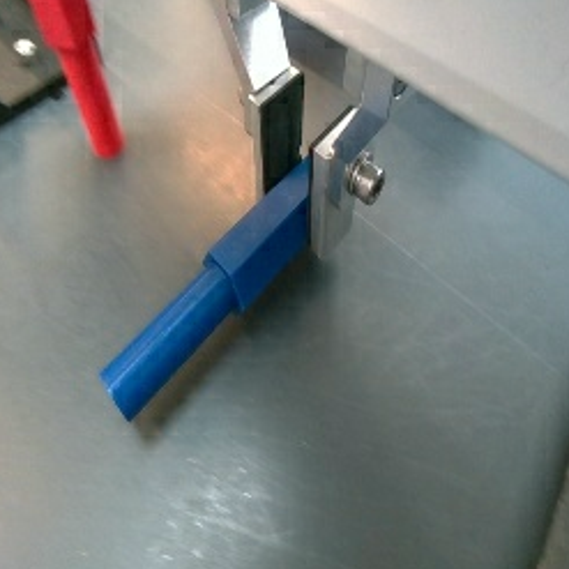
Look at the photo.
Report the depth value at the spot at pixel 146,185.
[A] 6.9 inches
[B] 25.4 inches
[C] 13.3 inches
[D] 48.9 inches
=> [A] 6.9 inches
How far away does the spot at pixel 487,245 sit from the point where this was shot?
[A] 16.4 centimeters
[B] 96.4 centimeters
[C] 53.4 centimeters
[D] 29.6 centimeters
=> [A] 16.4 centimeters
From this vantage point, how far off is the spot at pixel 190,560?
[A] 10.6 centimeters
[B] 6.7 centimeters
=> [A] 10.6 centimeters
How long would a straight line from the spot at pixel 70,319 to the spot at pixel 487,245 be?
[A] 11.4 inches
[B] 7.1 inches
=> [B] 7.1 inches
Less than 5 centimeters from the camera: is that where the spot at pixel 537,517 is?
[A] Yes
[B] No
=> [B] No
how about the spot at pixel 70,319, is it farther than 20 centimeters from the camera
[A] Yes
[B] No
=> [B] No
